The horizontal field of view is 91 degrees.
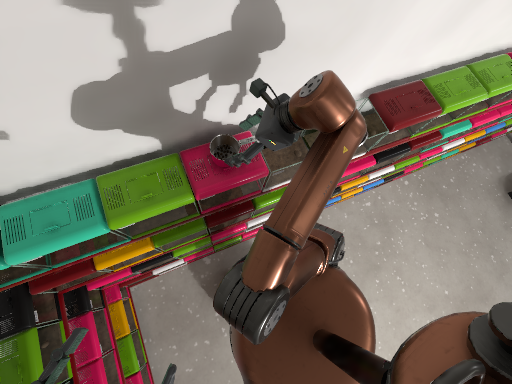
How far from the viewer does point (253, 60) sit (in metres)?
0.541

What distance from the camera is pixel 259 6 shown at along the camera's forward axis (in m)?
0.434

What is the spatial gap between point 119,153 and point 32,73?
0.908 ft

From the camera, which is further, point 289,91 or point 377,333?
point 377,333

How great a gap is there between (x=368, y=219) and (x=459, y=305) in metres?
1.109

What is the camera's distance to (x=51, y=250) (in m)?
0.605

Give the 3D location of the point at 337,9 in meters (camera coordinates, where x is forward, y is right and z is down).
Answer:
(0.506, 0.164, -0.366)

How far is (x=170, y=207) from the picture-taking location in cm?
66.7

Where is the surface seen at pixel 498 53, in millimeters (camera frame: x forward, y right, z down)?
(1046, 1006, -574)

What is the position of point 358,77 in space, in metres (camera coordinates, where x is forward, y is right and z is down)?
(0.777, 0.316, -0.353)

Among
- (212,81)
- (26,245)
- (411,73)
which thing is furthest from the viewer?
(411,73)

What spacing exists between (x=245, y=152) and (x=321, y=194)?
0.211 m

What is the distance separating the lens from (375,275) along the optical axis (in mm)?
2348

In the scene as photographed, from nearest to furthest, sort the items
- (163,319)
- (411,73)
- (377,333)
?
1. (411,73)
2. (163,319)
3. (377,333)

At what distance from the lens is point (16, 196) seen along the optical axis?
2.109 feet

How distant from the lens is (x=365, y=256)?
239.6 centimetres

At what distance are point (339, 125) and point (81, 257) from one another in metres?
0.797

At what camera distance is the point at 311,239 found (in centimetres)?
65.0

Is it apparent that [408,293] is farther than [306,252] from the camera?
Yes

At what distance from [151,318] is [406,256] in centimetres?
236.8

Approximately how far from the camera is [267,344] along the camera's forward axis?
1.937 ft

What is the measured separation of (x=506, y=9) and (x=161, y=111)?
1.052 meters

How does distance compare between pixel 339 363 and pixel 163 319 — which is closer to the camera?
pixel 339 363
